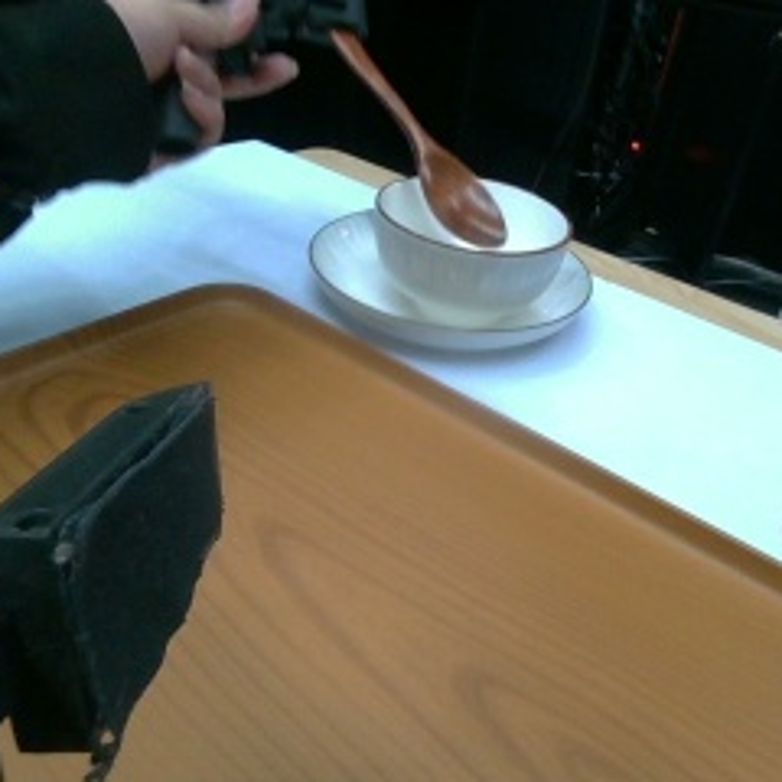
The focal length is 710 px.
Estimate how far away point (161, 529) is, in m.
0.080
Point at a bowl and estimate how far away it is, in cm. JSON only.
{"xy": [470, 285], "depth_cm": 38.3}
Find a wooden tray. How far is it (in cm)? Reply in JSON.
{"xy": [474, 620], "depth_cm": 25.8}
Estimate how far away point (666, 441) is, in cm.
36.9
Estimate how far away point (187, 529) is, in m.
0.086
